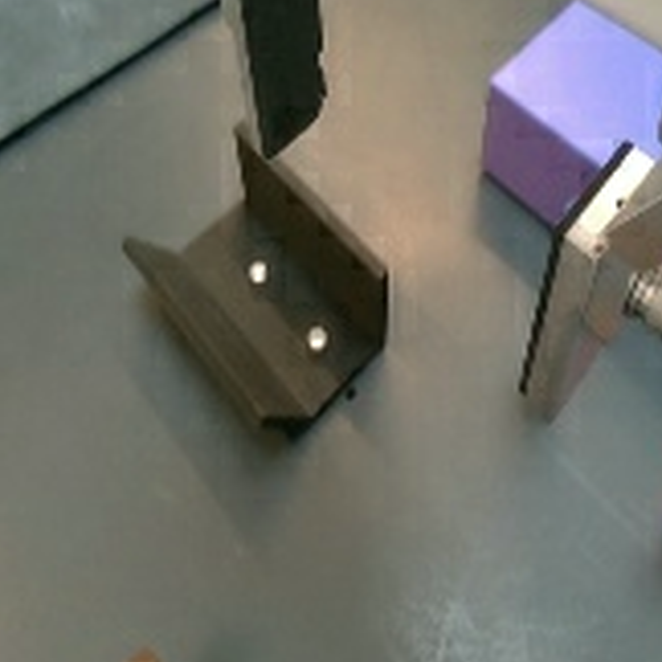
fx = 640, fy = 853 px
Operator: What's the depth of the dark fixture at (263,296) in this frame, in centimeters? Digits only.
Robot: 37
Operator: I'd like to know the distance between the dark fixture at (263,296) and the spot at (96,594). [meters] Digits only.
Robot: 0.15
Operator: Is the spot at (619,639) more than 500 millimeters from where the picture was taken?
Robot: no
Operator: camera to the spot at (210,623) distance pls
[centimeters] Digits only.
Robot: 29
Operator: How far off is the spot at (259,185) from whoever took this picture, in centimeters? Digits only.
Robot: 38
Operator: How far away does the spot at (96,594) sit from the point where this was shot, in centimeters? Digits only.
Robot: 30
